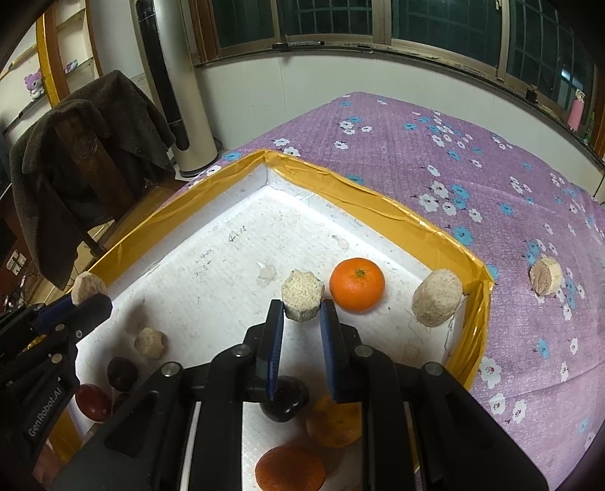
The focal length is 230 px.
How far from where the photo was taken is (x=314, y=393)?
11.5cm

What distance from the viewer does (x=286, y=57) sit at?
38.06 inches

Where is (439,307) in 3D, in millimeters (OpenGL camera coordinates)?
(81, -34, -115)

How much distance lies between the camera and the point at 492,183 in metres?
0.228

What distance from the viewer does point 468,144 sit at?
0.292m

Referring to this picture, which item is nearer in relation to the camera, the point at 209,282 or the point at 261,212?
the point at 209,282

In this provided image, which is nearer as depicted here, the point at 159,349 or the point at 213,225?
the point at 159,349

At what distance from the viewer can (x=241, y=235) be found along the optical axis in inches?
7.36

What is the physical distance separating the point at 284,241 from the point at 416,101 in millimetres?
1096

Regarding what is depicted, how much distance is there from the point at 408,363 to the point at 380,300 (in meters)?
0.048

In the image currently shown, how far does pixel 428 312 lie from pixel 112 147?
36.54 inches

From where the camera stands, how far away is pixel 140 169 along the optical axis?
0.699m

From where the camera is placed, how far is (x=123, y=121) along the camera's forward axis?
525 mm

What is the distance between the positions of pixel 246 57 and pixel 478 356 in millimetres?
1650

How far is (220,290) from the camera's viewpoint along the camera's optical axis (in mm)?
158

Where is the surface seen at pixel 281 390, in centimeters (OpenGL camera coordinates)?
(-0.9, -7.2, -10.2)

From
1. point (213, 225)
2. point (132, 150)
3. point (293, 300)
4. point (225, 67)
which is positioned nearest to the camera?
point (293, 300)

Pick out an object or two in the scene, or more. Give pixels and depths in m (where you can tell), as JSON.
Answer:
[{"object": "red fruit", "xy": [93, 401]}, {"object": "whole orange", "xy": [356, 285], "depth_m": 0.129}, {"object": "hexagonal beige chunk", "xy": [303, 297], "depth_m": 0.119}, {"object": "cloth", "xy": [454, 159], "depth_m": 0.260}]
